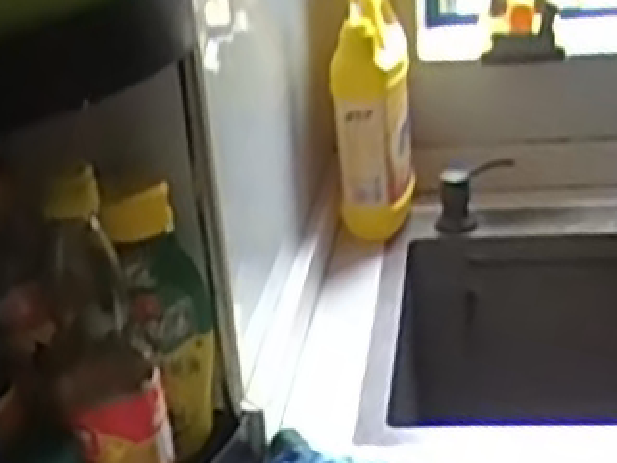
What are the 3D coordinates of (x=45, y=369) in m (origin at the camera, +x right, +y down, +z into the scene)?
(-0.164, 0.086, 0.751)

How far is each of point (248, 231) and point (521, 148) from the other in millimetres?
294

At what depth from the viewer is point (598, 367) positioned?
4.064ft

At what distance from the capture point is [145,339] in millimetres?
747

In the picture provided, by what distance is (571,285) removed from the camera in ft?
3.91

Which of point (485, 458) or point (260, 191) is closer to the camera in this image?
point (485, 458)

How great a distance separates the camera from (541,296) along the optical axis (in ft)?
3.94

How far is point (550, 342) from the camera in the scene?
48.47 inches

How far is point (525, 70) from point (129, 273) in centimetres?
66.4

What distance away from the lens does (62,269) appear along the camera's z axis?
685mm

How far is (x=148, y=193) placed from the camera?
0.73 meters

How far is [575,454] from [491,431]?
6.0 cm

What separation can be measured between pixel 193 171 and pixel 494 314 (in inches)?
21.48

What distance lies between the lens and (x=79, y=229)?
67.9 centimetres

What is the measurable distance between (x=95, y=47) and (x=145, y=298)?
0.514ft

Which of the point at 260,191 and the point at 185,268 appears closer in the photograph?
the point at 185,268

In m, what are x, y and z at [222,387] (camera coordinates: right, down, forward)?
(-0.058, 0.104, 0.801)

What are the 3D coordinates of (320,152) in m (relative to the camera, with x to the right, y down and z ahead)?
(0.011, -0.072, 1.139)

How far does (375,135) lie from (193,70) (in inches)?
16.60

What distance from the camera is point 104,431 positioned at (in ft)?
2.28
